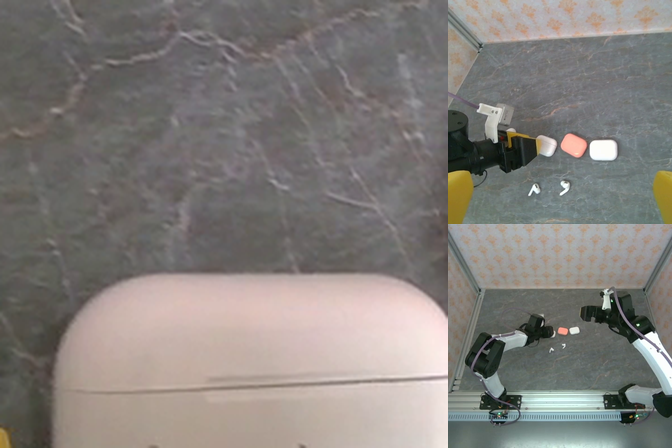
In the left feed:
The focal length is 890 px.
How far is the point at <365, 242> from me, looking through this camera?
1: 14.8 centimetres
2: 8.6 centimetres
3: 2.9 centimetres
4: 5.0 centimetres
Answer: 1
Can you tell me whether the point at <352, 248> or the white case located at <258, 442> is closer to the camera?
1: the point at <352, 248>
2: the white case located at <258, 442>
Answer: 2
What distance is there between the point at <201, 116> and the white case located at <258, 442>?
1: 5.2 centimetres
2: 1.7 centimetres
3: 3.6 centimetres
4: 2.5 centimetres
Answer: 1
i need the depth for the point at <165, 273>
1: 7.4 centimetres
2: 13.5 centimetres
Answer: 2
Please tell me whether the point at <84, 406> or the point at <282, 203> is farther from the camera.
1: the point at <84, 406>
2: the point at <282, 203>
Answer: 2
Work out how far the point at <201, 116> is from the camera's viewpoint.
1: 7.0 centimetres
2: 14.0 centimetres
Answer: 2
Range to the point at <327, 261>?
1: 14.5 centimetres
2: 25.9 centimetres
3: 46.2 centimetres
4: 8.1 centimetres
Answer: 1
